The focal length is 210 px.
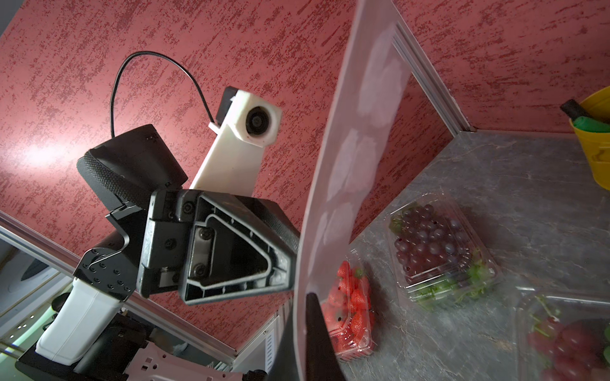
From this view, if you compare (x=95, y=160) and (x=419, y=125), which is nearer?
(x=95, y=160)

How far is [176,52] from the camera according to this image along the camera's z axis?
0.507 m

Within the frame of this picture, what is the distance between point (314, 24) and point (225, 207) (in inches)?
22.32

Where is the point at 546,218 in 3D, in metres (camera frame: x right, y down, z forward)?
(0.400, 0.049, 0.348)

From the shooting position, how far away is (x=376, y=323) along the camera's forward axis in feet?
1.479

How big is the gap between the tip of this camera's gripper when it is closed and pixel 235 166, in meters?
0.113

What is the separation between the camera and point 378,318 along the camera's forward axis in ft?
1.487

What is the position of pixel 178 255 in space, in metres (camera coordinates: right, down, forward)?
(-0.082, 0.043, 0.143)

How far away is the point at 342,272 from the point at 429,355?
210 mm

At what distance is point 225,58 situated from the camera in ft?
1.721

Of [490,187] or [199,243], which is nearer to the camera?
[199,243]

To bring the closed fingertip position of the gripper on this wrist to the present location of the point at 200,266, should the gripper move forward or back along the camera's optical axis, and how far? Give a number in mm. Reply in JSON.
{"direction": "forward", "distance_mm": 38}

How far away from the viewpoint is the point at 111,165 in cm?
17.6

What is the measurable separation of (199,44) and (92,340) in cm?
55.0

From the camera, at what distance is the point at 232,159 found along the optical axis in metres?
0.167

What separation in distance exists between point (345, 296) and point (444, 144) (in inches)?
20.91

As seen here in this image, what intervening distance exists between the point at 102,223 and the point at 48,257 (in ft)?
0.482

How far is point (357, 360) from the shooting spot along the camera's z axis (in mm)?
430

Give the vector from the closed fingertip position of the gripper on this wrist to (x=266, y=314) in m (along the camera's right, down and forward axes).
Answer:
(-0.123, 0.363, 0.646)

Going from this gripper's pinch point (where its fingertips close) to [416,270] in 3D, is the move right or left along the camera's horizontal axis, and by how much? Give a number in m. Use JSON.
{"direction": "right", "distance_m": 0.202}

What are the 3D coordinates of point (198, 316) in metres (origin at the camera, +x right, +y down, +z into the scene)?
(-0.338, 0.398, 0.705)

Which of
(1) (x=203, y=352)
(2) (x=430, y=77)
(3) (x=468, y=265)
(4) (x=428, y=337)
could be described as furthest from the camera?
(1) (x=203, y=352)

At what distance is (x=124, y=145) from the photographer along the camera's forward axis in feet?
0.577

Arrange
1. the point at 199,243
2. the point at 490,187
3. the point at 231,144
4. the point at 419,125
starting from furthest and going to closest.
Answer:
the point at 419,125 → the point at 490,187 → the point at 231,144 → the point at 199,243

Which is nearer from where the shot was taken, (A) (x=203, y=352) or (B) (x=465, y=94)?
(B) (x=465, y=94)

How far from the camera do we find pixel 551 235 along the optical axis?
331 mm

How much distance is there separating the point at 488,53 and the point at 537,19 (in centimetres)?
10.1
